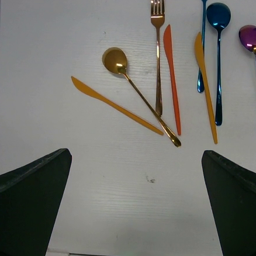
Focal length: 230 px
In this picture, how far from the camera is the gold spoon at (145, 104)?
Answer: approx. 388 mm
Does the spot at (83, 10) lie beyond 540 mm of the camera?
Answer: no
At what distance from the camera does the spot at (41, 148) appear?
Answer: approx. 414 mm
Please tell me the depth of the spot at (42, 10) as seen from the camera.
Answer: approx. 412 mm
